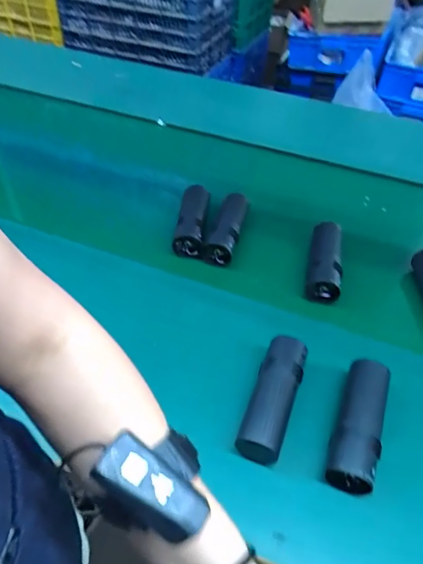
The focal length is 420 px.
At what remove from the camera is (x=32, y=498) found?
12.21 inches

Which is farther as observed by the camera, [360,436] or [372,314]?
[372,314]

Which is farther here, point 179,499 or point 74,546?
point 74,546

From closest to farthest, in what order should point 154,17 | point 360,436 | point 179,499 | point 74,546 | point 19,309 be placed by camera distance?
point 179,499, point 19,309, point 74,546, point 360,436, point 154,17

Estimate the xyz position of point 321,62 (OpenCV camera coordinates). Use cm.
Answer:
(56.7, -113.3, 216.5)

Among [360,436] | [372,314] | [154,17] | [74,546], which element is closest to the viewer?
[74,546]

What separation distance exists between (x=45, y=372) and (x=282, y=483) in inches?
13.49

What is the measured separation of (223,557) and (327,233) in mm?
592

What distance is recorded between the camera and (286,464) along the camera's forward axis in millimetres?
512

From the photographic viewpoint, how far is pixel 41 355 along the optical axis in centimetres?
28.3

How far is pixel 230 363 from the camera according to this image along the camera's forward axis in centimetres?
68.3

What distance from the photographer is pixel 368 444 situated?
1.618ft

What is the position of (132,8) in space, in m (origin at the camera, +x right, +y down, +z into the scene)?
(-0.315, -1.097, 1.683)

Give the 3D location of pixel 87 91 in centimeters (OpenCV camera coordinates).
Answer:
(-39.1, -60.0, 132.3)

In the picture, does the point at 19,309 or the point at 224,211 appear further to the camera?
the point at 224,211

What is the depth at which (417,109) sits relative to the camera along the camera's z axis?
85.41 inches

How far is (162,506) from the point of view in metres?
0.240

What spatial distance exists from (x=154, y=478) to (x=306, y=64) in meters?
2.250

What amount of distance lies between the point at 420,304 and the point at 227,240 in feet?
1.168

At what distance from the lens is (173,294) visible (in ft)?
2.404

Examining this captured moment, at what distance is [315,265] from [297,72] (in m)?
1.807

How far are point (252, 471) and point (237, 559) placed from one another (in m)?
0.238

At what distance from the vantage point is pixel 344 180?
1.026 metres
